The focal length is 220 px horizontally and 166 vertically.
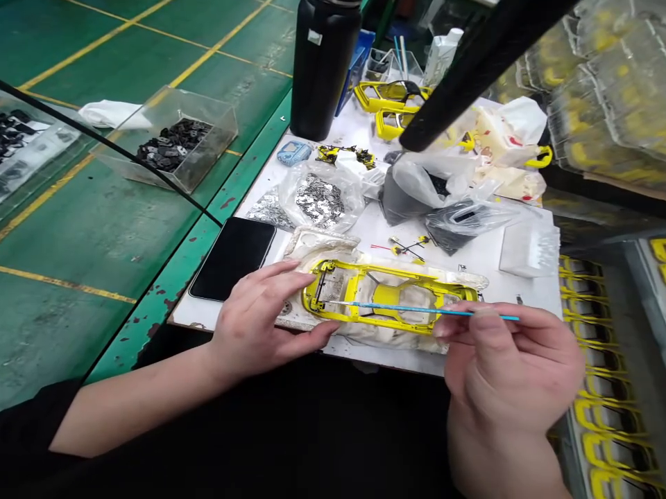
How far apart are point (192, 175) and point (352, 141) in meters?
0.326

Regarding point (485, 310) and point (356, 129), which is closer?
point (485, 310)

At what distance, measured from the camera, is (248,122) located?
1.442 feet

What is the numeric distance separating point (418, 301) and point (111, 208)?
19.75 inches

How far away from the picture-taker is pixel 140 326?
263 millimetres

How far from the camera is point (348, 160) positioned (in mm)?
363

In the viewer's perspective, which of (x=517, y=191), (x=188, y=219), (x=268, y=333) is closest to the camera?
(x=268, y=333)

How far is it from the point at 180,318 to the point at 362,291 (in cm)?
24.6

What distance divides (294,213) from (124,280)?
0.867 ft

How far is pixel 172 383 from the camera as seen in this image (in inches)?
7.83

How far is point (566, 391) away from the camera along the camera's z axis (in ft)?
0.537

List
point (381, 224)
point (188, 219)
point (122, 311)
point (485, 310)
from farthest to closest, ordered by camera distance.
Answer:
point (381, 224) > point (188, 219) > point (122, 311) > point (485, 310)

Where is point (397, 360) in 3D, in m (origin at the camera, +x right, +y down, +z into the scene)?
(0.091, 0.208, 0.312)

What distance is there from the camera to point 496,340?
16.5cm

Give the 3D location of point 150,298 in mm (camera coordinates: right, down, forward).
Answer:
(-247, 88, 278)

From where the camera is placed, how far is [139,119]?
0.359 meters

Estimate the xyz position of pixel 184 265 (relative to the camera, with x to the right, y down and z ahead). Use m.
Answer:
(-0.215, 0.030, 0.303)

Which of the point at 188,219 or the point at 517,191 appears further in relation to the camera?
the point at 517,191

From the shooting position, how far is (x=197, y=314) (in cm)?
27.4

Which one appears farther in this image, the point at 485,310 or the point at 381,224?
the point at 381,224

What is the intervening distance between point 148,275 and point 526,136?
769 mm

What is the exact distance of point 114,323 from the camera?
261 mm

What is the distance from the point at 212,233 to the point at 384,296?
0.292 metres
